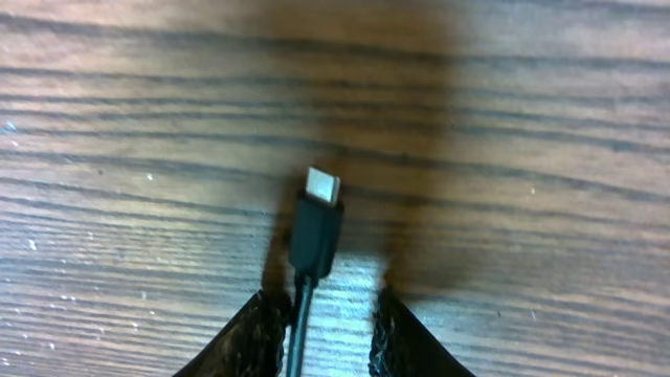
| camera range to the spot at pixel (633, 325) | 3.5 inches |
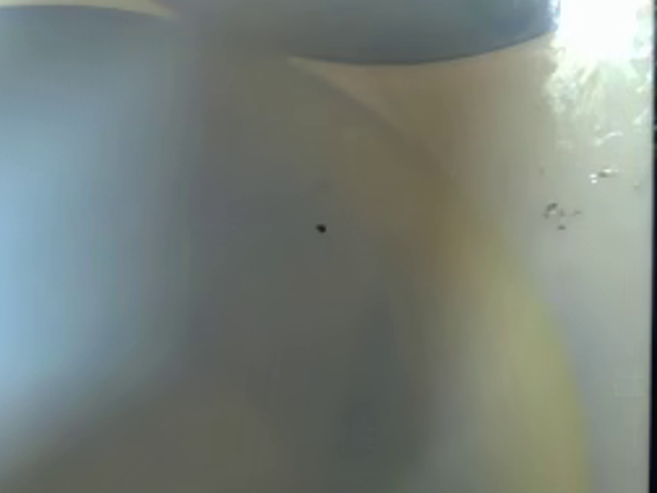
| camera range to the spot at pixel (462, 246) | 3.3 inches |
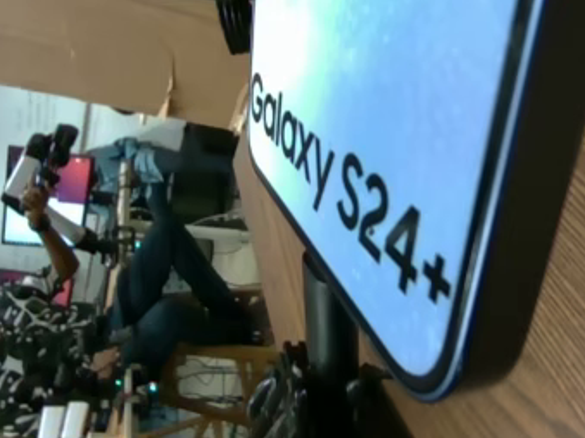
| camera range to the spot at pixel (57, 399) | 75.4 inches |
